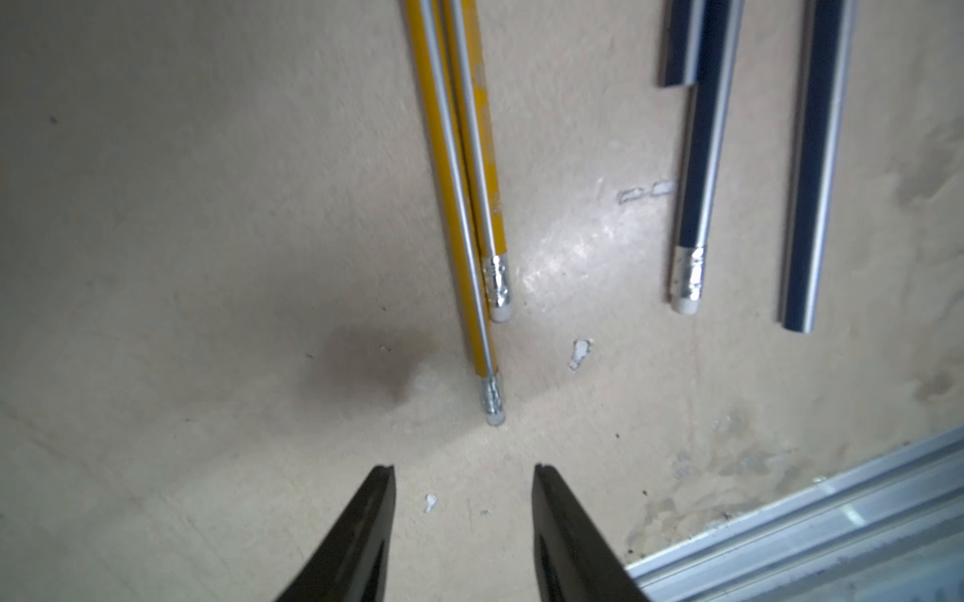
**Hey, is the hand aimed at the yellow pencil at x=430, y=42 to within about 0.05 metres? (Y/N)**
N.

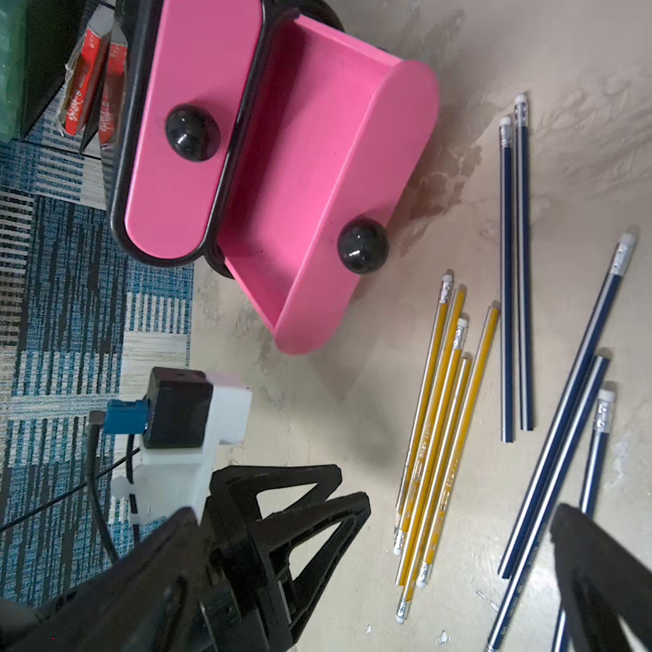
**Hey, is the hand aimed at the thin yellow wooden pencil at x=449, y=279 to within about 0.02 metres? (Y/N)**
N.

